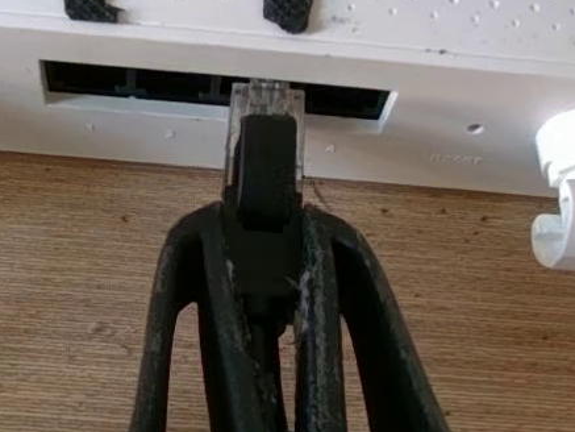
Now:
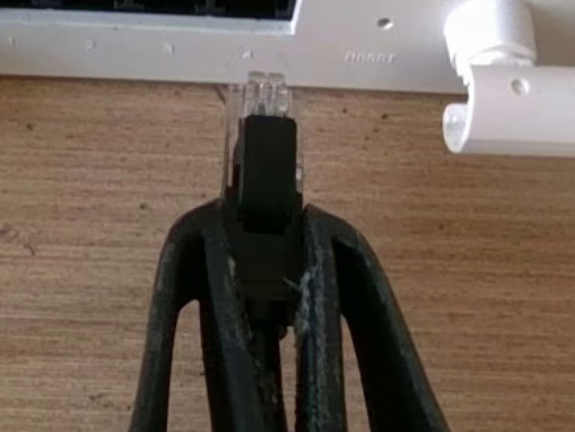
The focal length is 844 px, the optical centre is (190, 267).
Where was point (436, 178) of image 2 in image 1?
[538, 285]
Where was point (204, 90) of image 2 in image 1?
hidden
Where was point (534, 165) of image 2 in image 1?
out of view
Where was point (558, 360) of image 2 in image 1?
out of view
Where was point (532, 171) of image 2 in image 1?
out of view
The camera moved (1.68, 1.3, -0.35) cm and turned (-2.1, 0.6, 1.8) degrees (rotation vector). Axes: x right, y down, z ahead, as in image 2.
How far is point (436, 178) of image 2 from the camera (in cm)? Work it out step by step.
Match in image 1: (538, 285)
Lens distortion: small
Corrected for the turn = (538, 285) rotated by (2.1, -0.6, -1.8) degrees = (528, 243)
Parallax in x = 528 - 436 = 92 px
Pixels from centre = 528 - 190 = 338 px
Depth = (focal length * move right - pixels from centre * move ahead) / parallax = (844 * 1.68 - 338 * (-0.35)) / 92 = (1417.92 - (-118.3)) / 92 = 1536.22 / 92 = 16.7 cm
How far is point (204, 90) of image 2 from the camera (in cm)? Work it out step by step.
Match in image 1: hidden, so can't triangulate
Estimated depth ~ 17.6 cm
